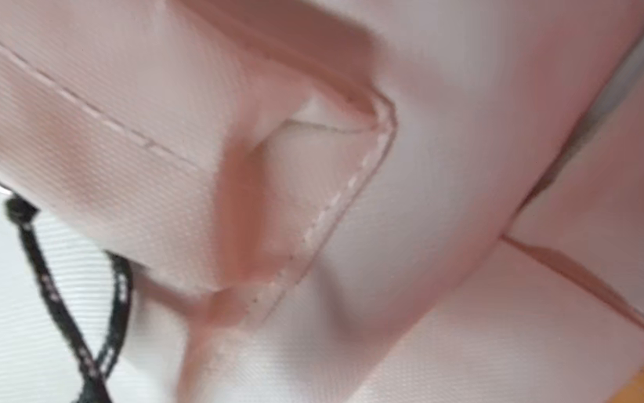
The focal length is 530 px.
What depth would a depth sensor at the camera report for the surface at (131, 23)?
Around 3.2 inches.

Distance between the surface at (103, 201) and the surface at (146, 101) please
Best guess: 0.7 inches.

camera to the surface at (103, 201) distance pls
About 3.1 inches from the camera.

